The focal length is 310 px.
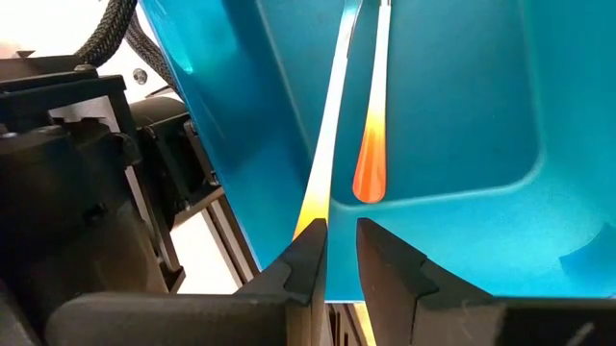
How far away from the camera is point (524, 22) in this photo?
120mm

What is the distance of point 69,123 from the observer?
70 millimetres

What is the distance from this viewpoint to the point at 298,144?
171 millimetres

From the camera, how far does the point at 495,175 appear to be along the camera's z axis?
148 millimetres

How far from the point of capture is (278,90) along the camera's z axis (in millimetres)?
162

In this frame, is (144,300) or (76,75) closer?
(144,300)

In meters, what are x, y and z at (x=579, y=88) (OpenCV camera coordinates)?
(0.103, -0.033, 0.118)

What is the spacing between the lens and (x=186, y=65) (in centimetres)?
11.4

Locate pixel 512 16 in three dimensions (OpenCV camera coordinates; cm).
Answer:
(7.9, -6.2, 12.0)

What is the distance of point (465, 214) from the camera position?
16.1 cm

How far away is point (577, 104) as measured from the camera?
120 mm

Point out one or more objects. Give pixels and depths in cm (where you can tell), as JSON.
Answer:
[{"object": "blue bin", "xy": [462, 115], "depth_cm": 14.2}, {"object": "orange-handled utensil", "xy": [329, 125]}]

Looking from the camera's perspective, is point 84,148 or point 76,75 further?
point 76,75

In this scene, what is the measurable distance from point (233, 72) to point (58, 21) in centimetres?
17.2

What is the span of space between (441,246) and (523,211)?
43 millimetres

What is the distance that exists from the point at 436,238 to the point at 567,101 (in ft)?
0.281

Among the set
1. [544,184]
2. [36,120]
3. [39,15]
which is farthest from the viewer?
[39,15]

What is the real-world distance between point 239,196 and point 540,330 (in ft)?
0.352
